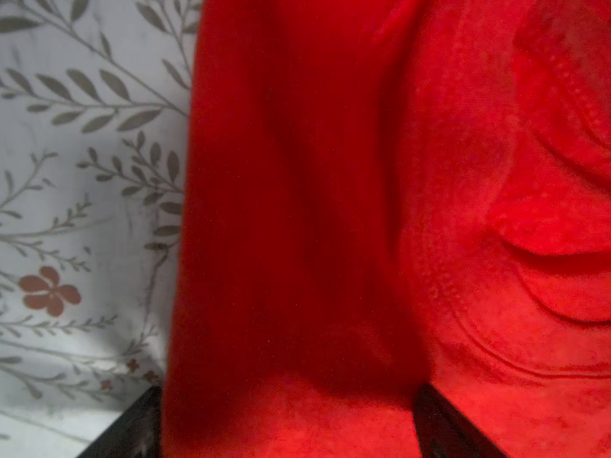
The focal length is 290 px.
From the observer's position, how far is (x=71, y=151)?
0.241ft

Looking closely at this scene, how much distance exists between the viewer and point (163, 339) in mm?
89

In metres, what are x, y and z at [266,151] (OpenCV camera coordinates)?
(-0.010, -0.018, 0.074)

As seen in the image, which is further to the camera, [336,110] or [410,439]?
[410,439]

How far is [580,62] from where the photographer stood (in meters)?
0.080

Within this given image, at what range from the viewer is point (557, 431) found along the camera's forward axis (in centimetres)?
11.9

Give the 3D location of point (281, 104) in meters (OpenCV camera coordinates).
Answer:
(-0.006, -0.029, 0.072)

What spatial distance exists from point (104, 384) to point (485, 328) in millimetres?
122

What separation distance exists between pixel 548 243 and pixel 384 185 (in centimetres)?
5.4

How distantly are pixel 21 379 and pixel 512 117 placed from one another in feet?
0.504

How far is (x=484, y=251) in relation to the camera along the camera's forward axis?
84mm

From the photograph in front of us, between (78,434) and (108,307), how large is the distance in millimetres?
44

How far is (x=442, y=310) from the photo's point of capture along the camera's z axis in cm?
8.6

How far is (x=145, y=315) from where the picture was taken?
0.284 feet

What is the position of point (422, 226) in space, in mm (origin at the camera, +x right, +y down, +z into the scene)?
(31, 0, 77)

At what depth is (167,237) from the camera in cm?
8.4

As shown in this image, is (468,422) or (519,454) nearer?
(468,422)

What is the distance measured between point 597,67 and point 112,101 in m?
0.129

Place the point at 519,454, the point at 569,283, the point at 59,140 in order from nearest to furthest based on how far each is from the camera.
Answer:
the point at 59,140
the point at 569,283
the point at 519,454

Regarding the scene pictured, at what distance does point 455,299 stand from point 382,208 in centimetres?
3.4

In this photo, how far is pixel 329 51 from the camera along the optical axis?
0.230 ft

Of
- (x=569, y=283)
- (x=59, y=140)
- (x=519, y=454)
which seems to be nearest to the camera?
(x=59, y=140)

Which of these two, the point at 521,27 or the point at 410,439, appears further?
the point at 410,439
